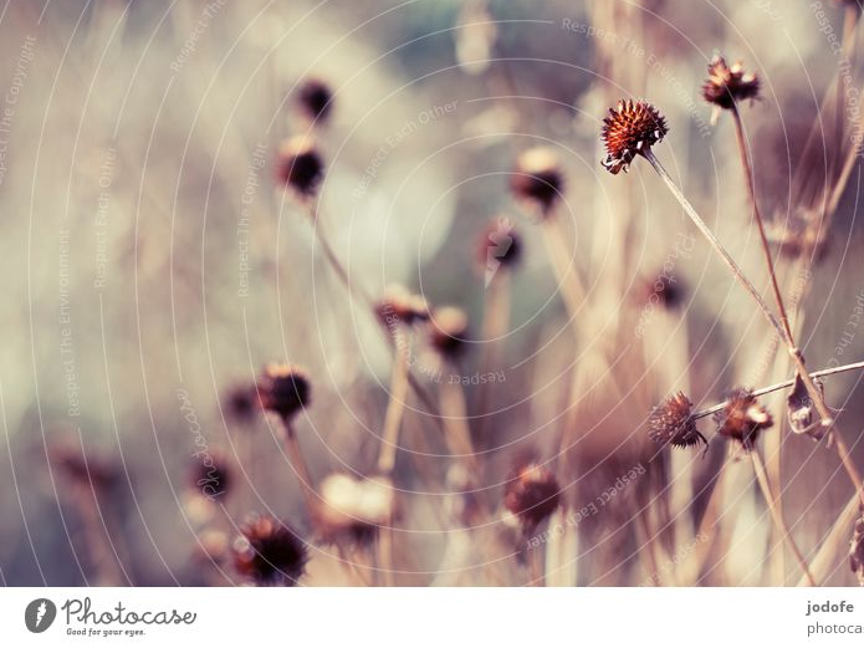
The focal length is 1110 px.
How far into the scene is the dried seed head located at <630, 133>, counting from the camera in cm? 26.7 cm.
Work out how far point <449, 210> is from the camera's viewpoint. [cm] 29.9 cm.
Estimate how far from the lens the plant stem located at <798, 362> is. [cm] 26.4 cm.
